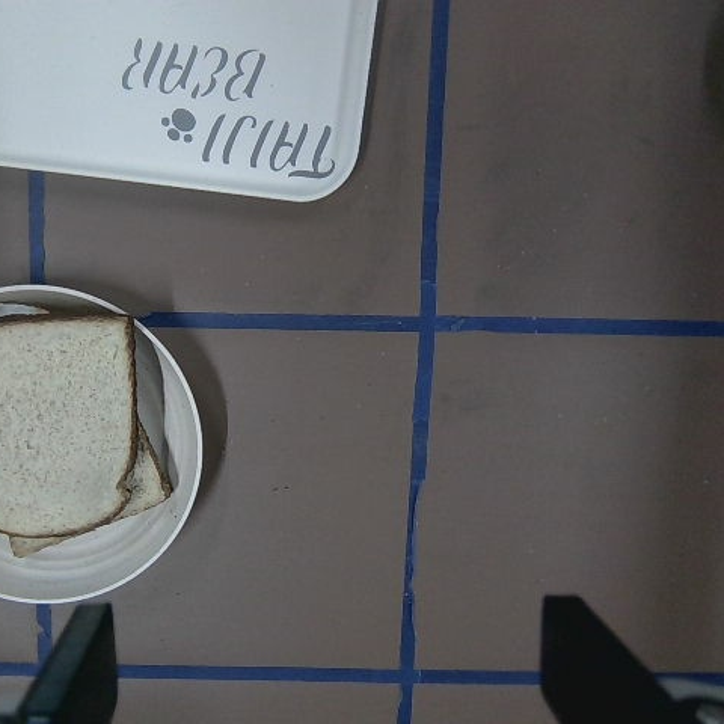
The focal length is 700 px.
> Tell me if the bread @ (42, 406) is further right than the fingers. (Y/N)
N.
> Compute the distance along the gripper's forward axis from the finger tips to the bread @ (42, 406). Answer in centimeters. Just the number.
24.9
